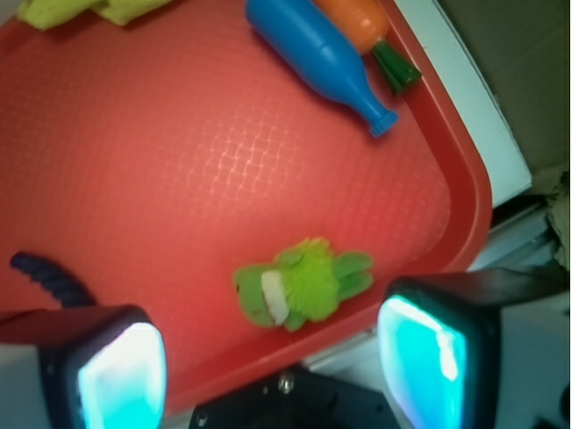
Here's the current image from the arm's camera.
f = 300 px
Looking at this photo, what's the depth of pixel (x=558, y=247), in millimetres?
176

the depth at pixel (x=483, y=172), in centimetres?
16.8

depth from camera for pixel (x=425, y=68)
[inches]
6.6

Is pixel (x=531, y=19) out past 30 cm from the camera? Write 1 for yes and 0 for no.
0

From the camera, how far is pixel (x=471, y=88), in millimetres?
185

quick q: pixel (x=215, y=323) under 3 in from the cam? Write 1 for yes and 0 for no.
0

